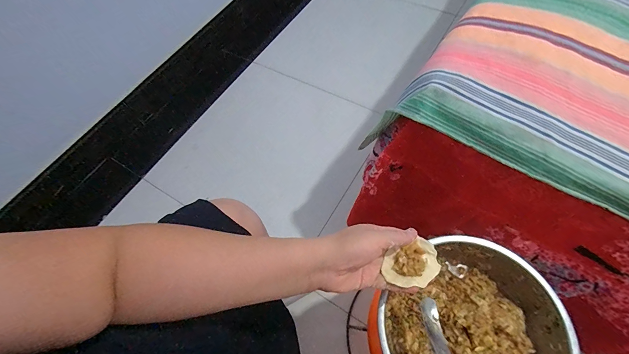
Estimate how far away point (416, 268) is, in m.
0.336
